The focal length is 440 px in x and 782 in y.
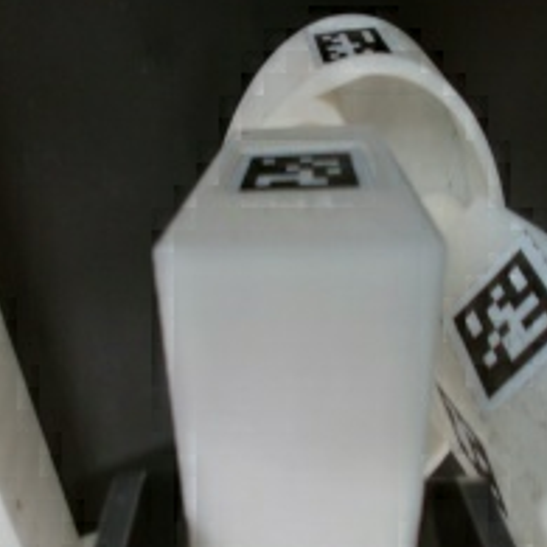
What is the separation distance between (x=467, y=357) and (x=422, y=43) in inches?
2.74

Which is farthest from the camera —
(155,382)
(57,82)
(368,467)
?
(155,382)

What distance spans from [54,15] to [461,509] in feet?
0.467

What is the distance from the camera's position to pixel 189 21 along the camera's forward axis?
0.487ft

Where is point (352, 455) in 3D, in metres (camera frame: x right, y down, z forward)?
(0.012, 0.015, 0.067)

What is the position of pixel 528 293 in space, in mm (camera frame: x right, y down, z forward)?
(65, 3, 114)

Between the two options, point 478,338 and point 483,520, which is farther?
point 478,338

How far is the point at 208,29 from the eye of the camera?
0.491 ft

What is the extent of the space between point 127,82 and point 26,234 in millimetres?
53

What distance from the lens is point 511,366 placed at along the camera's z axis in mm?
108

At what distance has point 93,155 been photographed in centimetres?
15.9

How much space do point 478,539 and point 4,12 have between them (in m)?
0.157

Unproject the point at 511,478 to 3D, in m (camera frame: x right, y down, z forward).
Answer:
(0.052, 0.025, 0.098)

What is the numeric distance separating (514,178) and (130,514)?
16.0cm

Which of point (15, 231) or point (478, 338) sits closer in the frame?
point (478, 338)

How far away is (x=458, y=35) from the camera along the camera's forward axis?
0.513 ft

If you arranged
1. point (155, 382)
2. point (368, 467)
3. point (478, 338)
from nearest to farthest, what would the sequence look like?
point (368, 467)
point (478, 338)
point (155, 382)

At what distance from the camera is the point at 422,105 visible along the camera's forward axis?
0.495ft

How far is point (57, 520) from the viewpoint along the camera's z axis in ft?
0.647

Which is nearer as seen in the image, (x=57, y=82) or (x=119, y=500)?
(x=119, y=500)

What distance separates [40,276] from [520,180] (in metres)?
0.188

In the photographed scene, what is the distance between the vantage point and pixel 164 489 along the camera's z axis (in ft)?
0.271

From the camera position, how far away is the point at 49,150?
157mm
